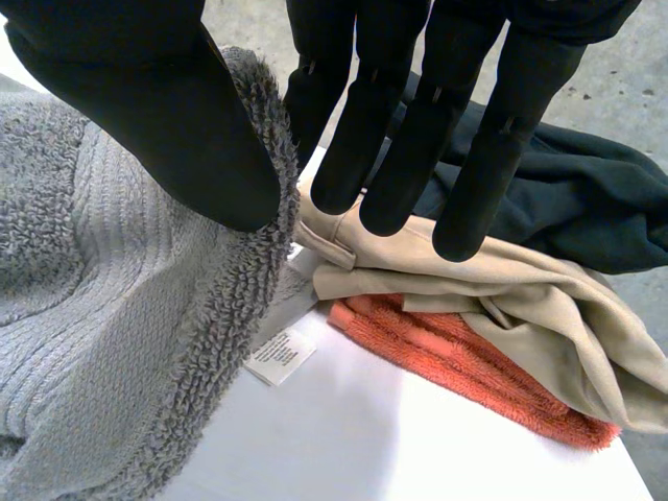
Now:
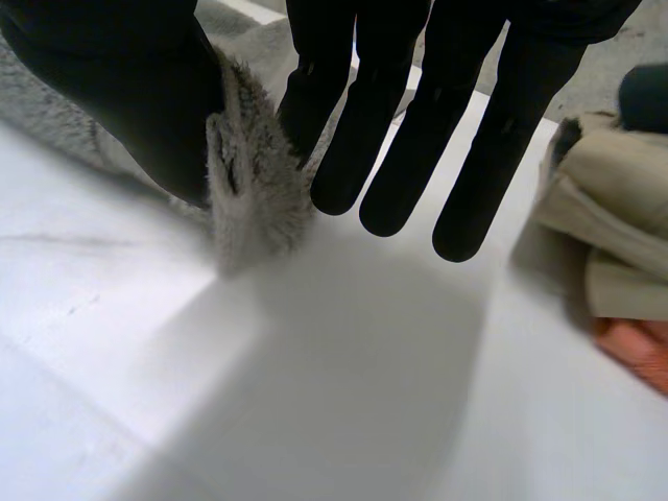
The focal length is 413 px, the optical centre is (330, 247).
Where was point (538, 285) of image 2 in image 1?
[296, 287]
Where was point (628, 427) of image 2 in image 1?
[331, 364]
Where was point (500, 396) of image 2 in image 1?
[254, 355]
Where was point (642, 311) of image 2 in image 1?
[342, 296]
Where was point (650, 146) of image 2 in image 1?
hidden
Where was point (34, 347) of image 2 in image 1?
out of view
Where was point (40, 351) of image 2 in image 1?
out of view
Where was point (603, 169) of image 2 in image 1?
[308, 213]
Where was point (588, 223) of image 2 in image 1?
[307, 245]
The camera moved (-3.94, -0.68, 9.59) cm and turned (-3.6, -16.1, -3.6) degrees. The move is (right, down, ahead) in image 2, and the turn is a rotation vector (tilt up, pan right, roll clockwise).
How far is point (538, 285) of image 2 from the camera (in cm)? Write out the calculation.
Same point in image 1: (296, 287)
Lens distortion: small
With the camera's turn undone = (296, 287) rotated by (3.6, 16.1, 3.6) degrees = (411, 263)
Shift in x = 411 - 538 = -127 px
Pixels from centre = 411 - 330 = 81 px
Depth = (focal length · move right - pixels from centre · move ahead) / shift = (413 · (-3.94) - 81 · 9.59) / (-127) = (-1627.22 - 776.79) / (-127) = -2404.01 / (-127) = 18.9 cm
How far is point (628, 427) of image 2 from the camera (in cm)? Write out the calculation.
Same point in image 1: (331, 364)
Lens distortion: small
With the camera's turn undone = (331, 364) rotated by (3.6, 16.1, 3.6) degrees = (442, 344)
Shift in x = 442 - 628 = -186 px
Pixels from centre = 442 - 330 = 112 px
Depth = (focal length · move right - pixels from centre · move ahead) / shift = (413 · (-3.94) - 112 · 9.59) / (-186) = (-1627.22 - 1074.08) / (-186) = -2701.3 / (-186) = 14.5 cm
